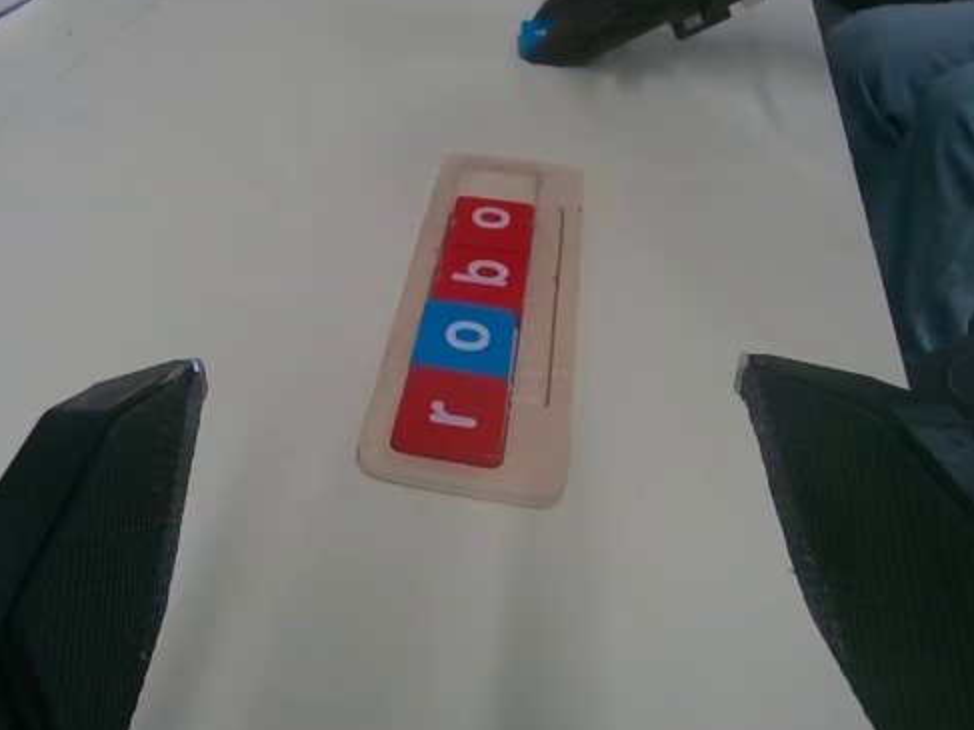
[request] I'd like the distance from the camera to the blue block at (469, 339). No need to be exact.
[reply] Approx. 224mm.
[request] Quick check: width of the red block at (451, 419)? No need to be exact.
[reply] Approx. 27mm.
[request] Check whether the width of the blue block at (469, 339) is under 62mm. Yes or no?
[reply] Yes.
